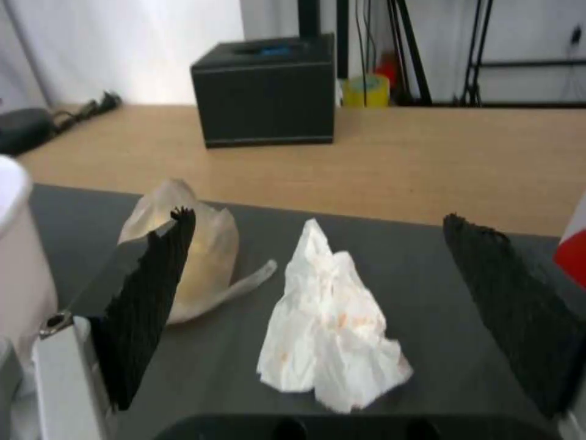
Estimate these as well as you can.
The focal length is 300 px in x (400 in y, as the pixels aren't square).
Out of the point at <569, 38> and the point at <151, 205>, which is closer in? the point at <151, 205>
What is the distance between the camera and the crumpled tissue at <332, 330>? about 19.8 centimeters
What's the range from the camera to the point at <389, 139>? about 42.8 centimeters
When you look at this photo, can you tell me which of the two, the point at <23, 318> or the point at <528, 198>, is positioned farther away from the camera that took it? the point at <528, 198>
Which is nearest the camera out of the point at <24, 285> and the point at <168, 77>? the point at <24, 285>
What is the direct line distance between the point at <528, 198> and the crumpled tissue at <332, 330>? about 25.9 centimeters
